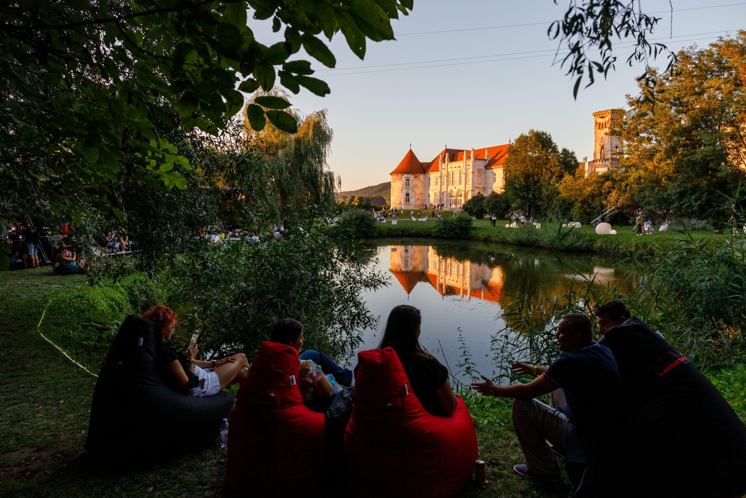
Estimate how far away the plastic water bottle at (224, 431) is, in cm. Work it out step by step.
Endpoints: (224, 418), (223, 448)
Real size: about 21.0 cm
Size in the image = sqrt((224 - 223)^2 + (448 - 418)^2) = 30 px
Focal length: about 450 px
Depth = focal length * real size / size in the image = 450 * 21.0 / 30 = 315.0 cm
